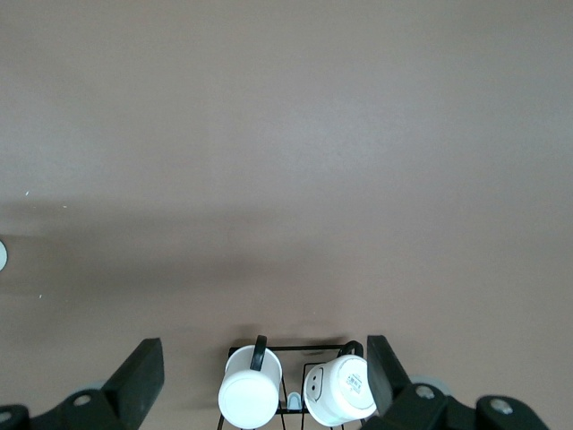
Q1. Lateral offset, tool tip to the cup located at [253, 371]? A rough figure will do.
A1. left by 4cm

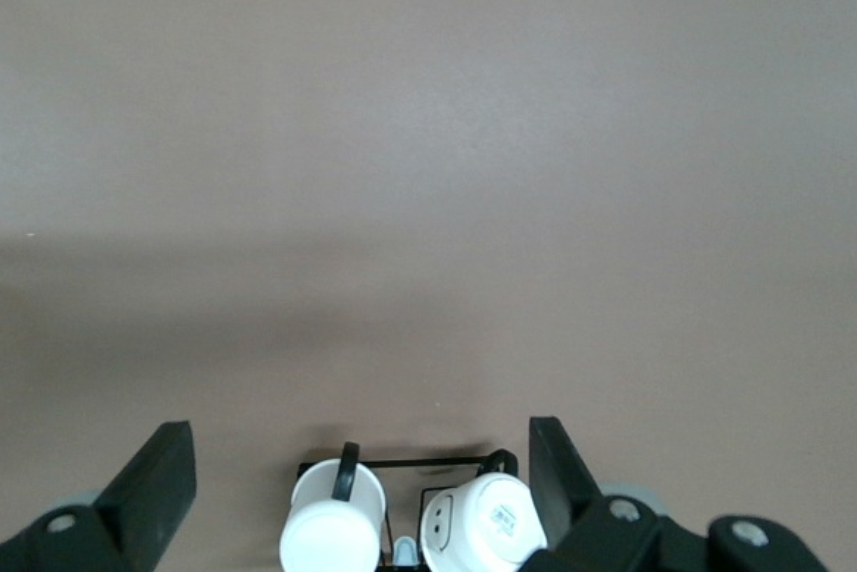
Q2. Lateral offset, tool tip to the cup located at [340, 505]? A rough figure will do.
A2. left by 4cm

